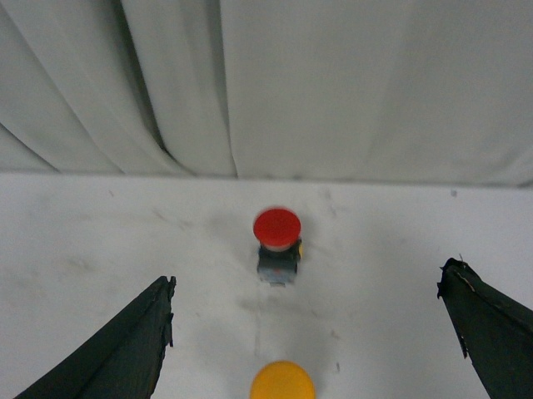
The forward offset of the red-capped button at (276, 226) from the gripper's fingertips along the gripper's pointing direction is 144 millimeters.
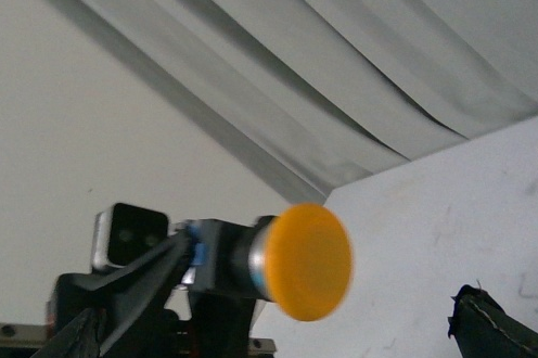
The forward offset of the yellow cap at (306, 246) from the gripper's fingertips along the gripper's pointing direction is 33 millimeters.
